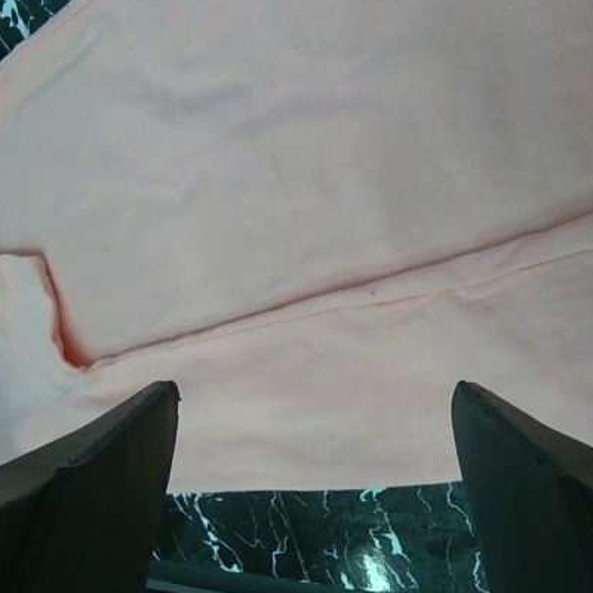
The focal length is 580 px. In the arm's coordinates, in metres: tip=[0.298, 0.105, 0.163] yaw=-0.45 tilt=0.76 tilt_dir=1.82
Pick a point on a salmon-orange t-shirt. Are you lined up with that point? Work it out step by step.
Salmon-orange t-shirt: at (316, 191)
Where the gripper would land if lowered vertically: (479, 274)
Offset right in the image ≈ -0.089 m
Offset up in the image ≈ 0.034 m
Image right, in the arm's axes = (cos(yaw), sin(yaw)) = (cos(-0.45), sin(-0.45)) = (0.900, -0.435)
Image up, in the arm's axes = (-sin(yaw), cos(yaw)) = (0.435, 0.900)
Move = offset right · image right + offset up · image up = -0.089 · (0.900, -0.435) + 0.034 · (0.435, 0.900) = (-0.065, 0.069) m
Target = tip + move = (0.298, 0.105) + (-0.065, 0.069) = (0.233, 0.174) m
Length of the move = √((-0.065)² + 0.069²) = 0.095 m
Lined up (within 0.02 m)? 0.095 ≥ 0.02, so no
